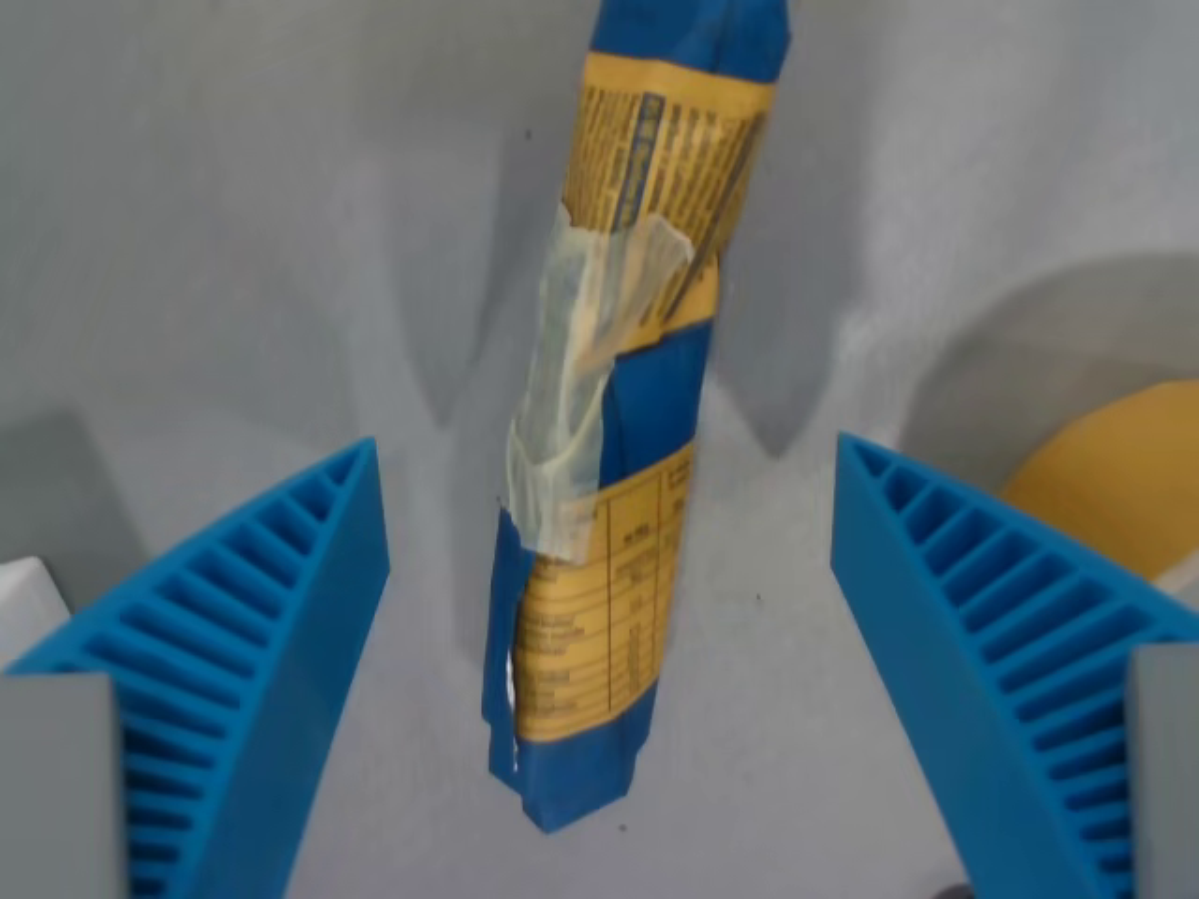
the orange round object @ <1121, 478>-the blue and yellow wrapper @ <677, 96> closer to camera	The blue and yellow wrapper
